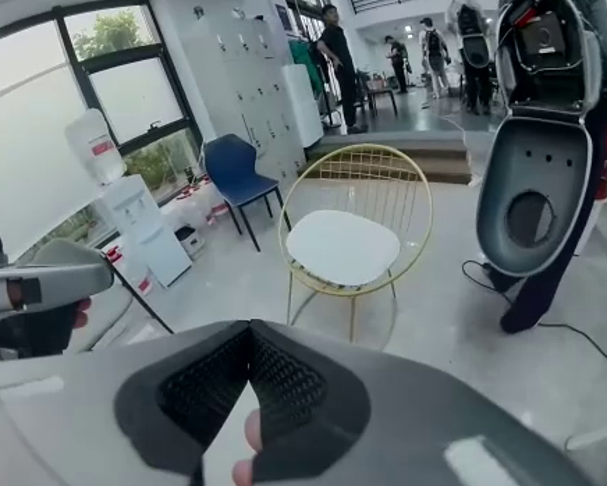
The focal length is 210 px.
Could you estimate how far pixel (326,300) is from the camera in m? Number only. Answer: 1.13
Could you estimate how far pixel (339,135) is from the camera in m? Number only. Answer: 2.59
Could you estimate how far pixel (415,128) is from the camera in m? Number only. Answer: 2.18
Could you estimate how far pixel (297,159) is from the camera in m? Number only. Answer: 2.38
Could you estimate how far pixel (87,165) is from the camera in m? Number only. Answer: 0.76
Could you estimate how far pixel (384,102) is from the camera in m? Number only. Answer: 3.66
Next, the distance between pixel (326,300) and pixel (87,165). In m, please. Number only. Answer: 1.60
Pixel (339,135) and pixel (415,128): distance in m? Number only. Answer: 0.94
